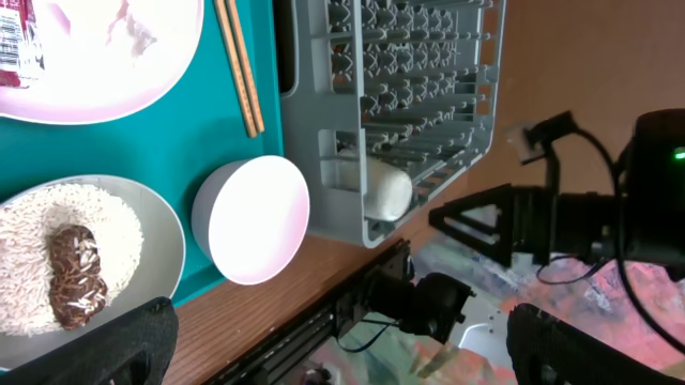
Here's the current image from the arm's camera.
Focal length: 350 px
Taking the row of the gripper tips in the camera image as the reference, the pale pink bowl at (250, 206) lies above it.
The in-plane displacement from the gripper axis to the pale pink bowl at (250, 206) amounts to 0.09 meters left and 0.10 meters down.
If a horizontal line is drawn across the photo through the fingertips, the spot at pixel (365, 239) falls above it.
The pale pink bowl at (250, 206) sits 0.28 meters from the gripper's fingertips.
